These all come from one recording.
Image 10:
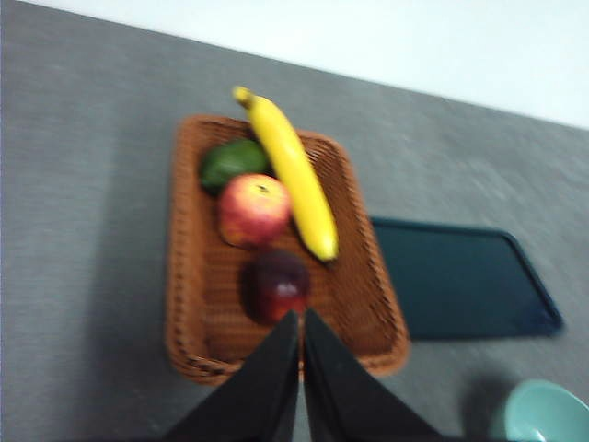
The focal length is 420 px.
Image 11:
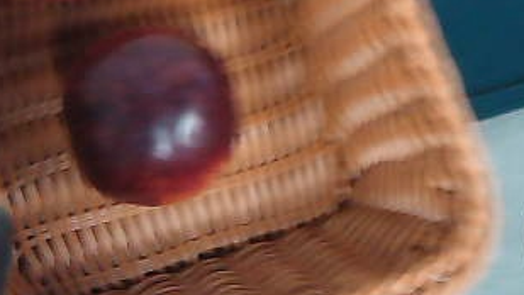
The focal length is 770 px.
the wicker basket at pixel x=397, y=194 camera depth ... 0.289 metres.
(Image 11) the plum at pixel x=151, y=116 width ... 0.059 metres.
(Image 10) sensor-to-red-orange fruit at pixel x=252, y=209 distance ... 0.377 metres.
